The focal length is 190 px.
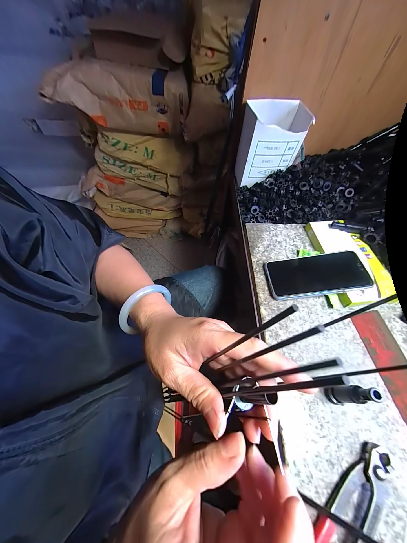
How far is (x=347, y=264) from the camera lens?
319 millimetres

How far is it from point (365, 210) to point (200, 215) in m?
0.95

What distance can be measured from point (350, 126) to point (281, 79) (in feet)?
0.72

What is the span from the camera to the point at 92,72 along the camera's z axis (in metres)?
0.67

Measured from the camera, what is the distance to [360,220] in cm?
37.2

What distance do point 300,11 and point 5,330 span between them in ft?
1.90

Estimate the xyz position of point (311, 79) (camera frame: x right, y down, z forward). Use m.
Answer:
(0.220, -0.391, 0.381)

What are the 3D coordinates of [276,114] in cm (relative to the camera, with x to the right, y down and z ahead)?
(16.3, -35.4, 42.1)

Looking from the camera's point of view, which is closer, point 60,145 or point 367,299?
point 367,299

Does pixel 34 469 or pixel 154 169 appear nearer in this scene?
pixel 34 469

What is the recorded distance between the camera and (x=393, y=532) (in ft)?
0.62

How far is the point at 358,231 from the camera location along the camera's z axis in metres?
0.37

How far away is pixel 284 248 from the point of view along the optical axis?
37.5 centimetres

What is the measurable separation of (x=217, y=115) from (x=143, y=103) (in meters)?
0.30

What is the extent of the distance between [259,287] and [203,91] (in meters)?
0.89

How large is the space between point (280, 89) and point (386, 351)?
0.53 metres

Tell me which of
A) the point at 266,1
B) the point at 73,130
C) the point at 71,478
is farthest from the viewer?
the point at 73,130

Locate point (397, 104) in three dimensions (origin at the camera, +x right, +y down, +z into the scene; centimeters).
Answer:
(43.3, -37.2, 41.7)

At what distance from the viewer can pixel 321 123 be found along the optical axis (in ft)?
1.50

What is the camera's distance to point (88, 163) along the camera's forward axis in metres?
1.45

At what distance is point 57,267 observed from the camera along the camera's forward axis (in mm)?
194

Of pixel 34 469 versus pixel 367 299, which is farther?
pixel 367 299

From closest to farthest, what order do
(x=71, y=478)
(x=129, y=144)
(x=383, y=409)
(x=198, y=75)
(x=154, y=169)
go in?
(x=71, y=478) → (x=383, y=409) → (x=198, y=75) → (x=129, y=144) → (x=154, y=169)
